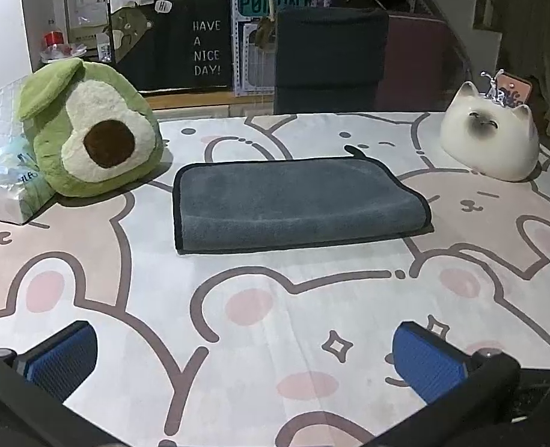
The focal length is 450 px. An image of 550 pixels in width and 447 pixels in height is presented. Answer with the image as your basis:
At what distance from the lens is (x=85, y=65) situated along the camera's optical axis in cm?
54.1

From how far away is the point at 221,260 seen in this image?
1.555 feet

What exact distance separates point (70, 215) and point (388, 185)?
414 mm

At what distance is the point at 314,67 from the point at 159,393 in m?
1.23

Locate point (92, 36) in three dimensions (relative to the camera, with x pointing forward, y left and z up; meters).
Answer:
(2.228, 1.017, 1.056)

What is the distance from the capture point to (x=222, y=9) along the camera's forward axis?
2030 millimetres

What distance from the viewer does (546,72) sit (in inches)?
103.54

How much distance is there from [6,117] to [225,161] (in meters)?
0.31

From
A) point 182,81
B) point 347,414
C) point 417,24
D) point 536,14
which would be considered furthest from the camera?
point 536,14

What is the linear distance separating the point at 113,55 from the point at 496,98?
6.498ft

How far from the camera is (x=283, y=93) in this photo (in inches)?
54.87

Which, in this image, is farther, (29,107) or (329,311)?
(29,107)

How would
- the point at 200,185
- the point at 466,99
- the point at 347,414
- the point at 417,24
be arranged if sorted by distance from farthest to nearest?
the point at 417,24
the point at 466,99
the point at 200,185
the point at 347,414

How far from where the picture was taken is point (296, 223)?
1.625 feet

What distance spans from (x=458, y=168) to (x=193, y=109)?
1.78m

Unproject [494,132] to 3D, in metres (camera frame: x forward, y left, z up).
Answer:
(0.619, -0.337, 0.137)

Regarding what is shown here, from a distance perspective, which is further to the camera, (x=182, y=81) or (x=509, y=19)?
(x=509, y=19)

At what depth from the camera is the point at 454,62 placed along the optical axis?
2.35 metres

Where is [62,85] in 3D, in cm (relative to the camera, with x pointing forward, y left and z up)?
(49.4, 26.2, 17.3)

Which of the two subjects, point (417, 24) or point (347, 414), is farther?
point (417, 24)

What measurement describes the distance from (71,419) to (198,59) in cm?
230.2

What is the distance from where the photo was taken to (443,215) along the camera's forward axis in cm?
55.9

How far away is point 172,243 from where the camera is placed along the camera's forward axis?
49.2 centimetres
